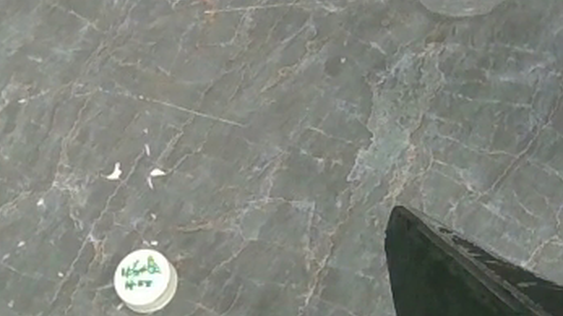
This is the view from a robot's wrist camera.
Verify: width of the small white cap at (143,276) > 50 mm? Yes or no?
no
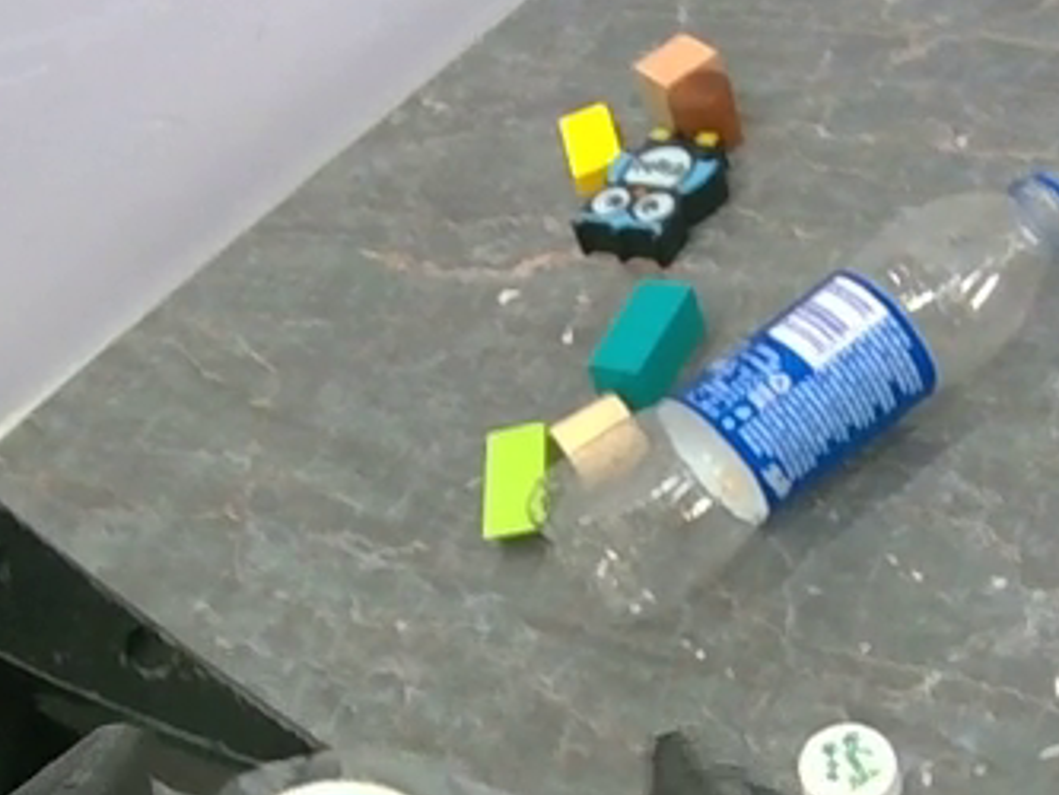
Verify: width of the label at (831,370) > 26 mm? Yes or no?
yes
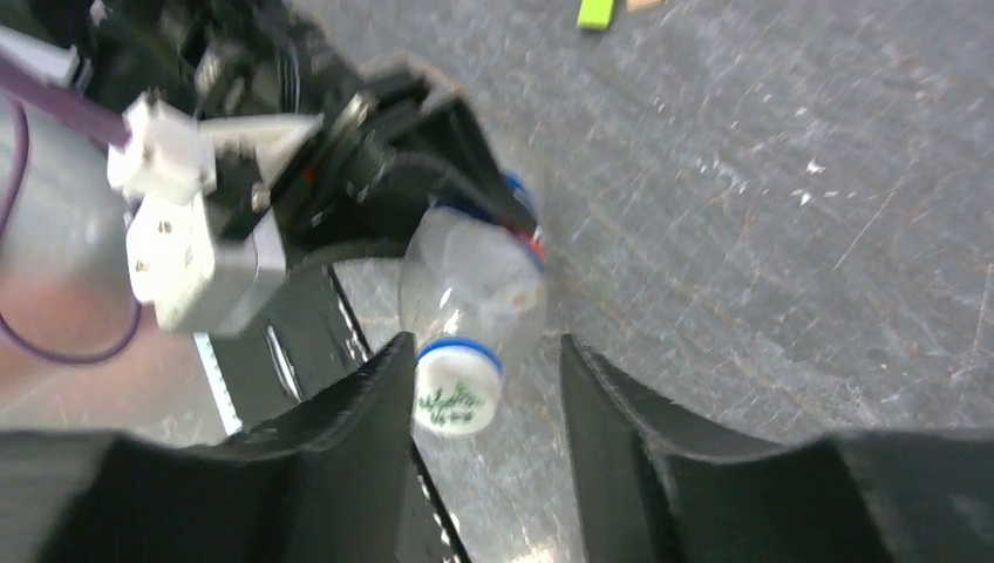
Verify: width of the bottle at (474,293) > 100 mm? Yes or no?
no
